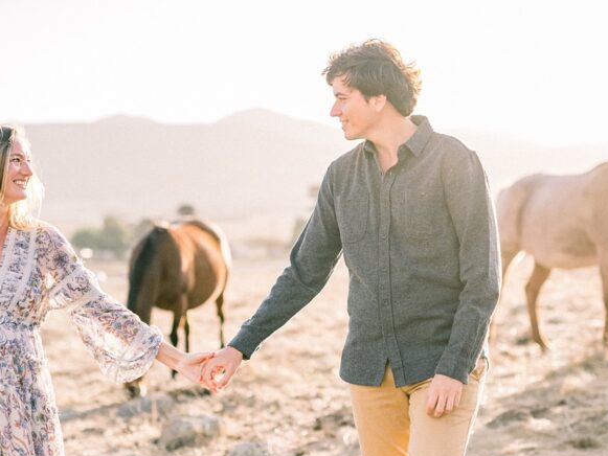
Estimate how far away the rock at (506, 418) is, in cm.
643.0
